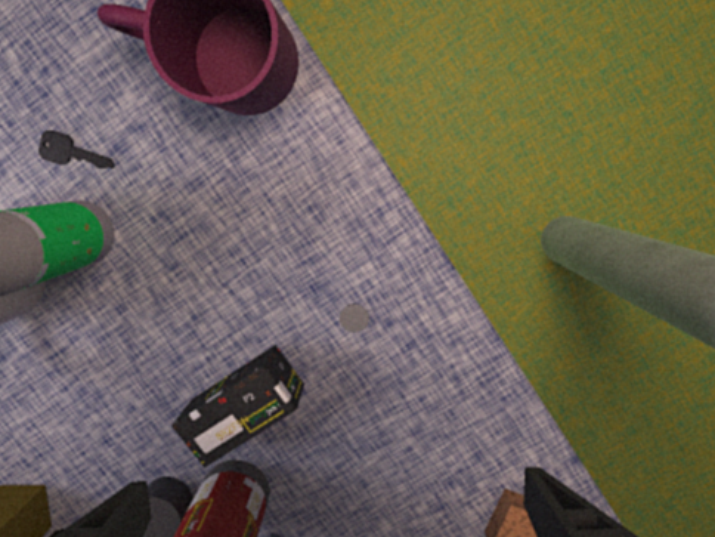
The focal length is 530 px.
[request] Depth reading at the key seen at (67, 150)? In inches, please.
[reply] 13.5
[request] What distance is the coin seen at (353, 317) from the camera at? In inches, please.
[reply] 14.2
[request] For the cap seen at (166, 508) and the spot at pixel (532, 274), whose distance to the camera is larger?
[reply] spot at pixel (532, 274)
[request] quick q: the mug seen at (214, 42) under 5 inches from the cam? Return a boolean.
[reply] False
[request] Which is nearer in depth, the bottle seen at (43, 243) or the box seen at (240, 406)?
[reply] bottle
